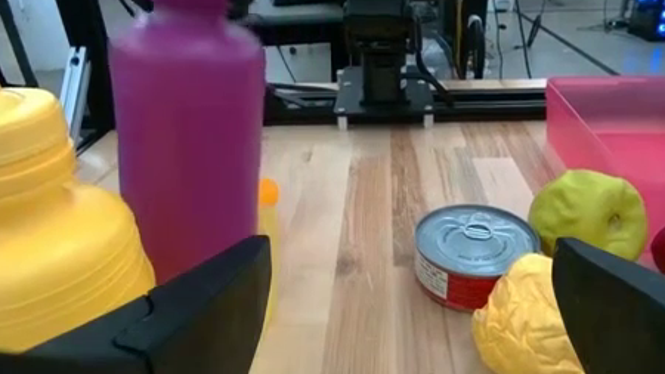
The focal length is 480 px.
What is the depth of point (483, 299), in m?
0.305
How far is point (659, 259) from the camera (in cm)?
32.7
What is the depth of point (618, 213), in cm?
30.9
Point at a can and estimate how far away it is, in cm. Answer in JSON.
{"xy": [473, 237], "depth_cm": 34.0}
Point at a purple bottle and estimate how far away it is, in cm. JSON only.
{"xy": [186, 59], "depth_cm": 21.0}
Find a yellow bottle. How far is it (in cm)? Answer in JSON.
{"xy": [30, 262], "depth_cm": 15.3}
